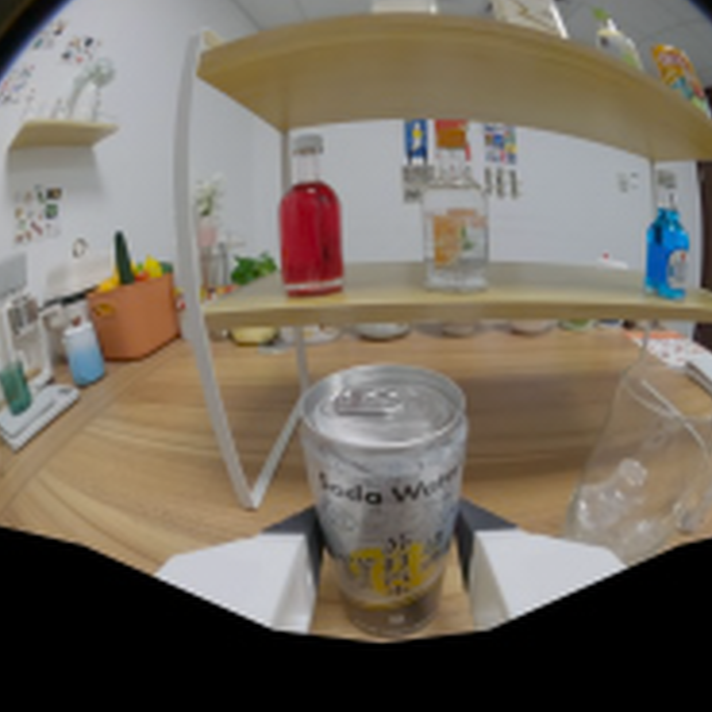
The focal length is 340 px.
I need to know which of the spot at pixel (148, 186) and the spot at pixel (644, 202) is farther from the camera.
The spot at pixel (644, 202).

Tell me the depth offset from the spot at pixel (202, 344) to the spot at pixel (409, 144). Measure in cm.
Roughly 147.3 cm.

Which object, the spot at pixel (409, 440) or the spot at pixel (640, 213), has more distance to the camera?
The spot at pixel (640, 213).

